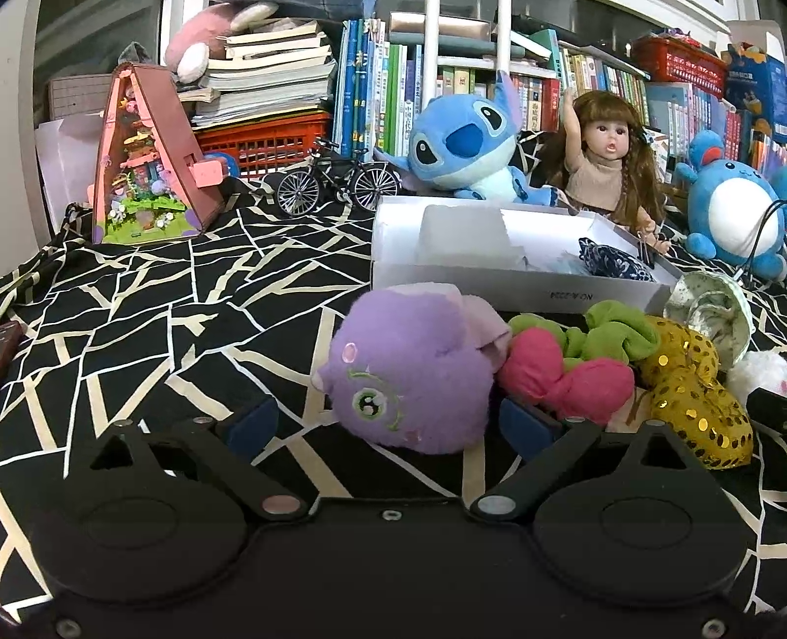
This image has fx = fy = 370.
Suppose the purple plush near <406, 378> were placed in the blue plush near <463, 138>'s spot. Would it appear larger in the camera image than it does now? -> No.
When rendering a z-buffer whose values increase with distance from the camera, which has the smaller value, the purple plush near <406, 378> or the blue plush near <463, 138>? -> The purple plush.
